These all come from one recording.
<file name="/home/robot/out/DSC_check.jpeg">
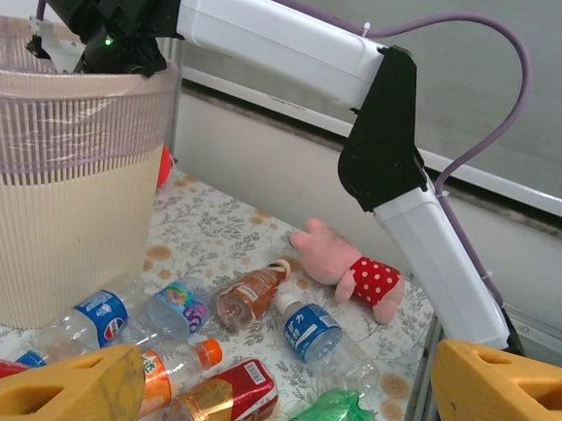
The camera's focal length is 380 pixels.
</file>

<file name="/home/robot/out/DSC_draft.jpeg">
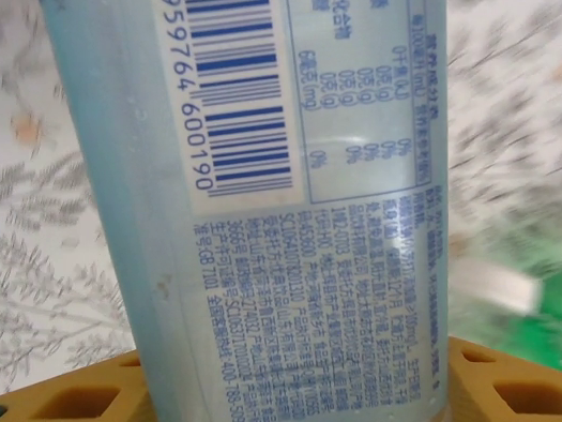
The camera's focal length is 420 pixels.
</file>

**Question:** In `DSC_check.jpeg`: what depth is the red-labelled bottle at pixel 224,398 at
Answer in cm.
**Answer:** 36.0 cm

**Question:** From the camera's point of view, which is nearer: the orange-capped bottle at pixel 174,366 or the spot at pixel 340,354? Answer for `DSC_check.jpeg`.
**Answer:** The orange-capped bottle at pixel 174,366

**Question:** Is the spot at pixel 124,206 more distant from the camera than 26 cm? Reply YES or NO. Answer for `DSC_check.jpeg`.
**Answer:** YES

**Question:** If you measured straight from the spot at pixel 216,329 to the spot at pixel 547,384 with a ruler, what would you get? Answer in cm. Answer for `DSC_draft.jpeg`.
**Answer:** 5.6 cm

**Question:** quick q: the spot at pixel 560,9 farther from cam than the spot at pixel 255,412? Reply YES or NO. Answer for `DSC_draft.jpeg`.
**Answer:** YES

